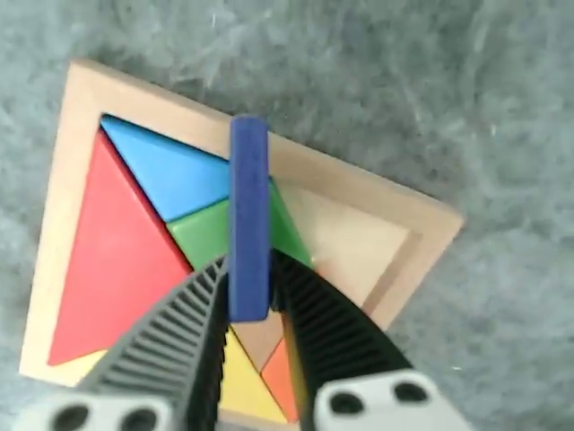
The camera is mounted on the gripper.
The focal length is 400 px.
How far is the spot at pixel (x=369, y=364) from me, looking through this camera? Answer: Approximately 8.4cm
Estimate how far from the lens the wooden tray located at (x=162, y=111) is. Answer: Approximately 11.0cm
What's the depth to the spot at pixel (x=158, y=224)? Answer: Approximately 12.6cm
